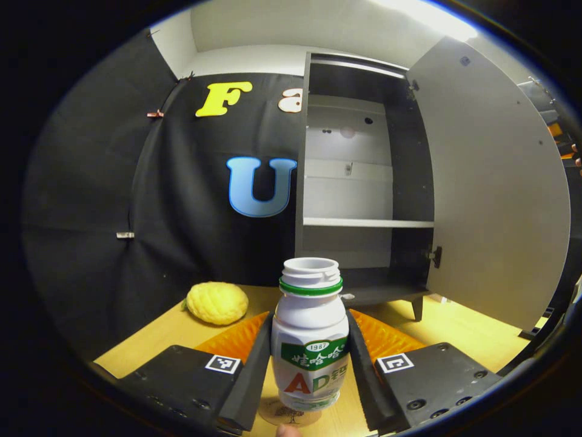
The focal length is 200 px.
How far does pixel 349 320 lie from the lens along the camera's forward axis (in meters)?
0.115

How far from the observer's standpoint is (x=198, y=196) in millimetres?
800

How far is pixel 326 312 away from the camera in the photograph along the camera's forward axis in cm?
10.1

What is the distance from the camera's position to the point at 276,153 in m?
0.831

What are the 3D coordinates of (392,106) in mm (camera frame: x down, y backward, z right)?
(-527, -590, 402)

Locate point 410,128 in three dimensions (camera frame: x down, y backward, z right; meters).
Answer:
(-0.347, -0.493, 0.390)

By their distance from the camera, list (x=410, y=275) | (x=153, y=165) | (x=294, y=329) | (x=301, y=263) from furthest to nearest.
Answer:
(x=153, y=165) > (x=410, y=275) > (x=301, y=263) > (x=294, y=329)

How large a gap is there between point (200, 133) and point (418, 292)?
112.1 cm

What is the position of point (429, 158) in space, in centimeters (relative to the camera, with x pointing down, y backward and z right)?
(-19.3, -41.1, 37.7)

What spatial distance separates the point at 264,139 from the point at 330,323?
2.929 ft

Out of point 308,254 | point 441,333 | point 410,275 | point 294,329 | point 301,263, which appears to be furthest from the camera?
point 308,254

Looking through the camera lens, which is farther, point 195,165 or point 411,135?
point 195,165

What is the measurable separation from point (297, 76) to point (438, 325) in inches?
59.57

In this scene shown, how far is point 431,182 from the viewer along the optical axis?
1.356ft

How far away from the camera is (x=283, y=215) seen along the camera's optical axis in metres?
0.817

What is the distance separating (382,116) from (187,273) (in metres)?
1.201

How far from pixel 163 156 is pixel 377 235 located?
3.470 ft

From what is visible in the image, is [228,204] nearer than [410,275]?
No

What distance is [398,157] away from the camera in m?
0.604

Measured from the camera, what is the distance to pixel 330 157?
26.33 inches

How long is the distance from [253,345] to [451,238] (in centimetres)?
44.9

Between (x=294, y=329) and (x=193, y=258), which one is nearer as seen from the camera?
(x=294, y=329)

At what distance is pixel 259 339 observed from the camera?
3.76 inches
